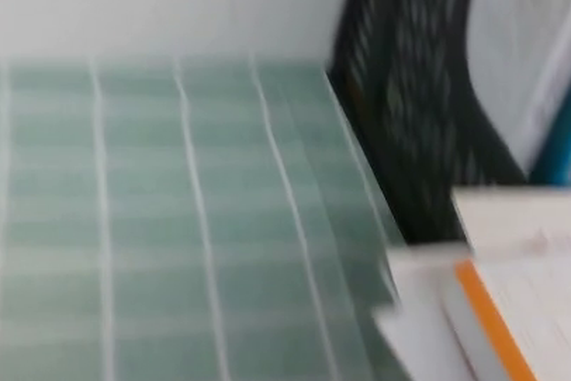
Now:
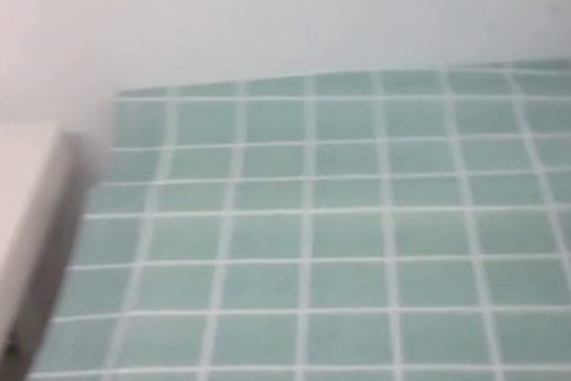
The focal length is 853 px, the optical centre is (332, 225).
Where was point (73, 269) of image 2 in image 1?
out of view
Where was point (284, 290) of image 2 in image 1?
out of view
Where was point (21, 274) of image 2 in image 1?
out of view
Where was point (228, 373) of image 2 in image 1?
out of view
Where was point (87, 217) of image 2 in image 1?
out of view
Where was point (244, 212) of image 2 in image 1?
out of view
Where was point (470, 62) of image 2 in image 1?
[130, 56]
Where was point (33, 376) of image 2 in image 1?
out of view
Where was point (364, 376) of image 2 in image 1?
out of view
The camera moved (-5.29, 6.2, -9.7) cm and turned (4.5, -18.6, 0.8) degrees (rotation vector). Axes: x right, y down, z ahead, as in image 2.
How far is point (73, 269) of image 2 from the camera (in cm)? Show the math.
Same point in image 1: out of view, so can't triangulate
Estimated depth ~ 49.7 cm
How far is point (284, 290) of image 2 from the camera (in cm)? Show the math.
Same point in image 1: out of view, so can't triangulate
Estimated depth ~ 47.5 cm
